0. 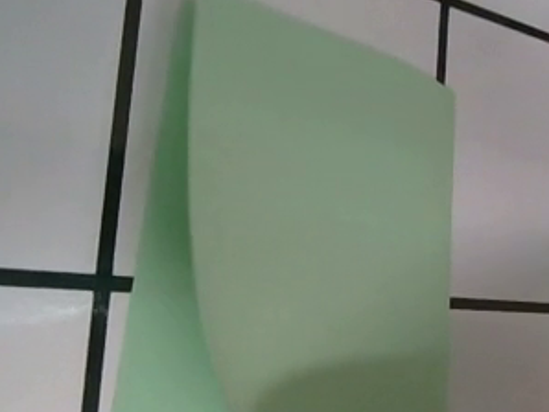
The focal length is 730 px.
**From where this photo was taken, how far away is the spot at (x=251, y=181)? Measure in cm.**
20.1

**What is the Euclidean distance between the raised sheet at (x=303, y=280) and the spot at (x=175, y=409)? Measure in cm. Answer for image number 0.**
4.8

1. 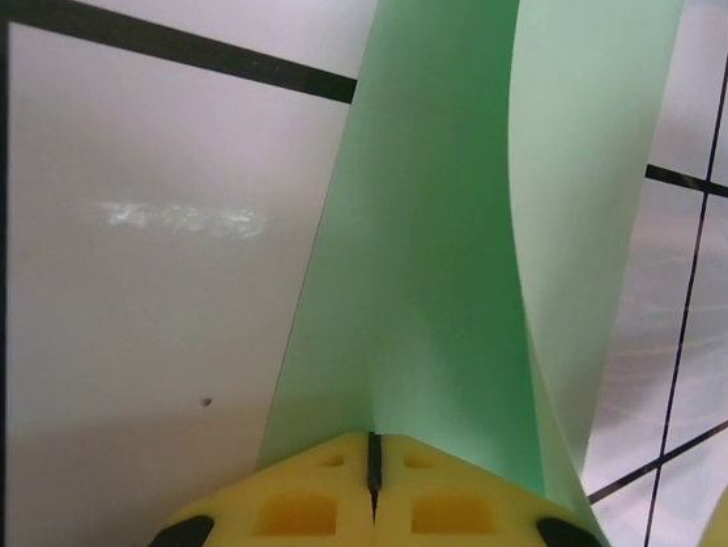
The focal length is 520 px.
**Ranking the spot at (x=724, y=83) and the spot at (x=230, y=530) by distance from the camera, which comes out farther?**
spot at (x=724, y=83)

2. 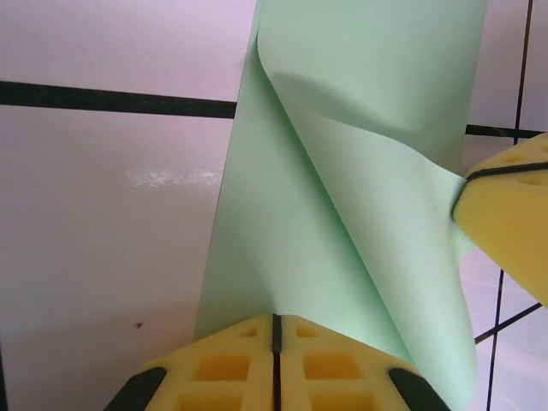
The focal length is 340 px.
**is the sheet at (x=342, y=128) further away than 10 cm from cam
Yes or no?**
no

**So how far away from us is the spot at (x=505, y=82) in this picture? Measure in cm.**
14.9

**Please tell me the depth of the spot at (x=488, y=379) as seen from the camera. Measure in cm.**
17.8

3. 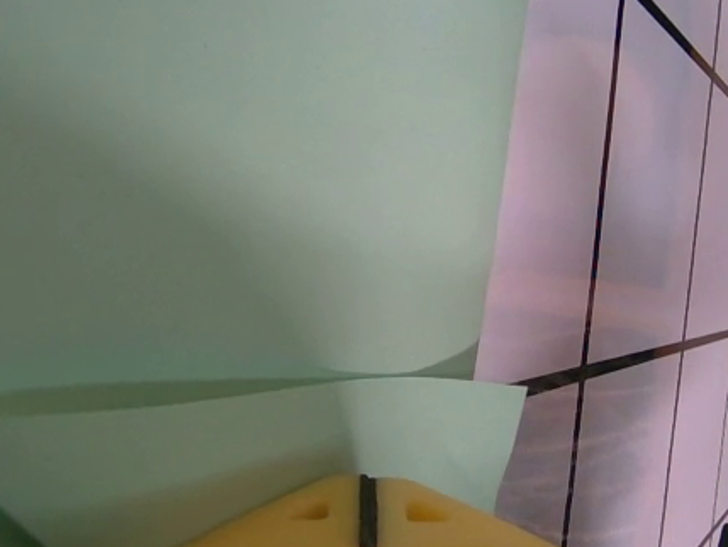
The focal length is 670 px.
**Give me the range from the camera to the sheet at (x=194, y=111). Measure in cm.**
7.3

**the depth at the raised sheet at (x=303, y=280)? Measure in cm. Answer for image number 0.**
20.6

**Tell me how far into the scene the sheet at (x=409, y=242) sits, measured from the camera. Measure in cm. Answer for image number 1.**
9.2

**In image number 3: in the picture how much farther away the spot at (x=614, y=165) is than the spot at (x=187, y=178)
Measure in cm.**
10.2

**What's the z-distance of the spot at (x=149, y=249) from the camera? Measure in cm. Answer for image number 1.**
6.7

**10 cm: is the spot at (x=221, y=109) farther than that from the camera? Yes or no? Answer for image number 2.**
no

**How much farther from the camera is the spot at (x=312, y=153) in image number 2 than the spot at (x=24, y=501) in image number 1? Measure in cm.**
2.5

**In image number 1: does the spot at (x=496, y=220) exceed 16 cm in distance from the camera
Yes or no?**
no

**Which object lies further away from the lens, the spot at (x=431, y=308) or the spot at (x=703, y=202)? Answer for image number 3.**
spot at (x=703, y=202)

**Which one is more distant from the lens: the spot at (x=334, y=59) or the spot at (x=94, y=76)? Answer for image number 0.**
spot at (x=334, y=59)

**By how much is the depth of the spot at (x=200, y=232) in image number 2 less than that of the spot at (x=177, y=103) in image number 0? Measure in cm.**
11.3

